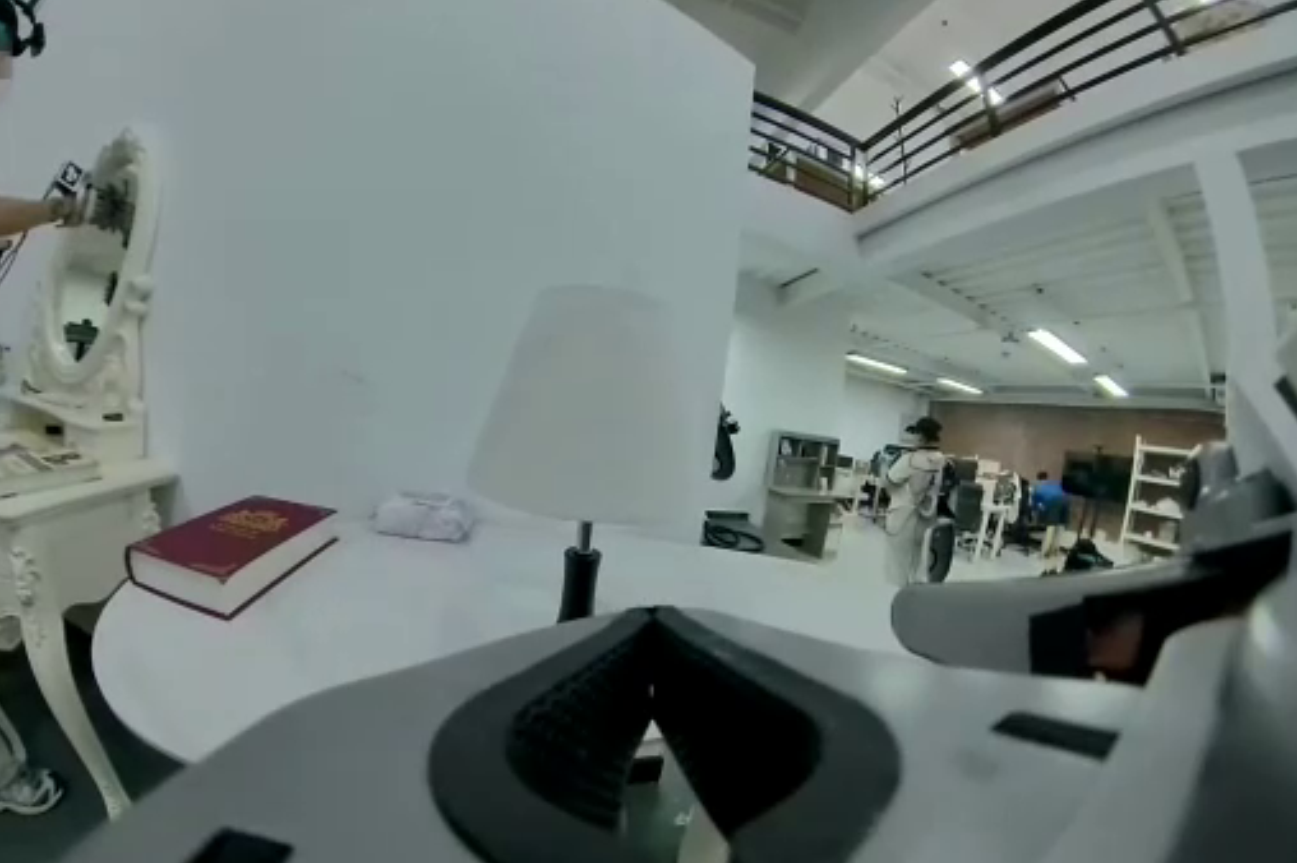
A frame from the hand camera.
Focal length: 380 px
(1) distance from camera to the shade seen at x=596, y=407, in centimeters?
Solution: ~27.5 cm.
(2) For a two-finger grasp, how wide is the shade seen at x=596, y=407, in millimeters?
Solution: ~146 mm.
